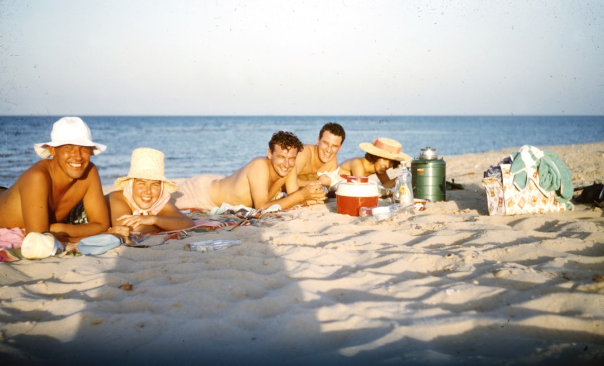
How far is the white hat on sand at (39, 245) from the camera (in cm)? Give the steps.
Edge pixels: (20, 247), (64, 247)
Physical span ≈ 34.0 cm
Span in pixels = 64 - 20 = 44 px
Focal length ≈ 430 px
Distance = focal length · physical span / span in pixels = 430 · 34.0 / 44 = 332.3 cm
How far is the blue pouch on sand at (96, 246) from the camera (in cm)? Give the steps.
Edge pixels: (77, 249), (120, 239)
Physical span ≈ 36.9 cm
Span in pixels = √((120 - 77)² + (249 - 239)²) = 44 px
Distance = focal length · physical span / span in pixels = 430 · 36.9 / 44 = 360.6 cm
